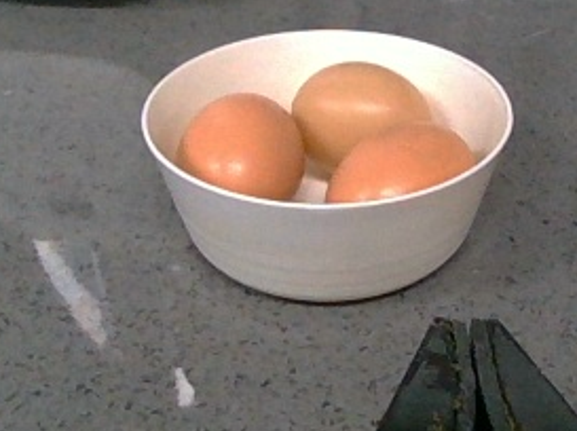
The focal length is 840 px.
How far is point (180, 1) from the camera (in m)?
0.484
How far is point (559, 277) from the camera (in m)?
0.276
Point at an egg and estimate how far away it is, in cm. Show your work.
Location: (242, 142)
Edge pixels: (189, 124), (304, 162)
Size in the image = √((304 - 189)² + (162 - 124)²) = 121 px
Actual size ≈ 3.9 cm
Distance from the camera = focal length × actual size / size in the image = 840 × 3.9 / 121 = 27.1 cm
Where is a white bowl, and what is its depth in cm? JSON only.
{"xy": [313, 250], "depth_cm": 23.8}
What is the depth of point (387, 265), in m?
0.249
